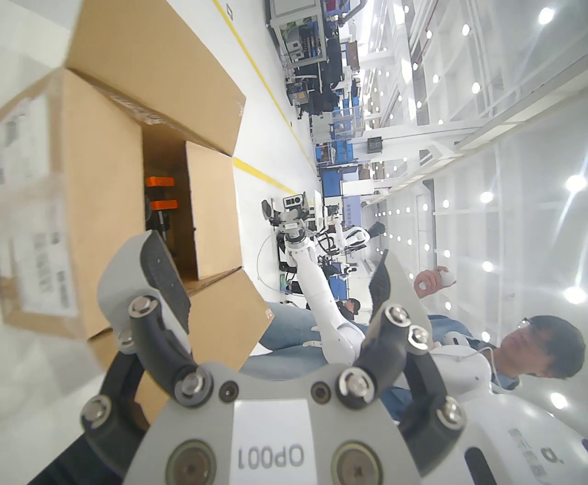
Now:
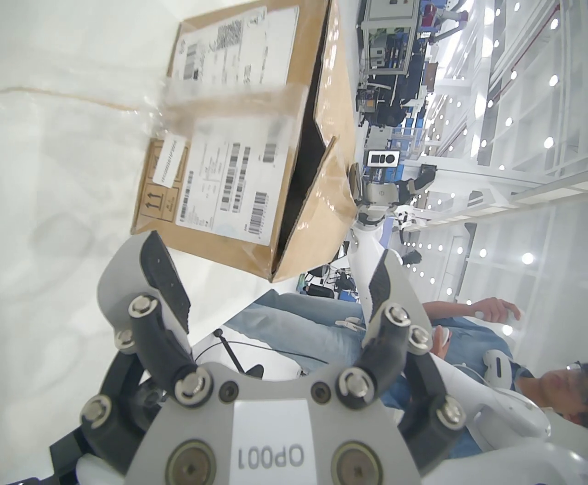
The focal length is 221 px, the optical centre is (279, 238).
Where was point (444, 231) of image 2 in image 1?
[407, 194]
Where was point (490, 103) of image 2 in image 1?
[415, 65]
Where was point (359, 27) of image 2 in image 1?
[269, 25]
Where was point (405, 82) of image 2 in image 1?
[328, 68]
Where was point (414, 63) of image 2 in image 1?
[331, 47]
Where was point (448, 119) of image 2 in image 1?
[381, 90]
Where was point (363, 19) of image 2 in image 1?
[271, 18]
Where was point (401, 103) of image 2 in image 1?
[331, 87]
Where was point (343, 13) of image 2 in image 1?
[247, 17]
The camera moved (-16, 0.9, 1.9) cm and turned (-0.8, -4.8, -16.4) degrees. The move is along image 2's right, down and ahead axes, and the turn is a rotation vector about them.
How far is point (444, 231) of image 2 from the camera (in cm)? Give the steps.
Same point in image 1: (407, 194)
Lens distortion: small
Corrected for the turn = (407, 194) rotated by (0.8, 4.8, 16.4) degrees = (441, 231)
Parallax in x = 441 - 444 = -3 px, too small to triangulate
Estimated depth ≈ 706.2 cm
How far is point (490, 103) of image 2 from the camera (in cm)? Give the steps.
Same point in image 1: (415, 65)
Lens distortion: too large to triangulate
Estimated depth ≈ 531.0 cm
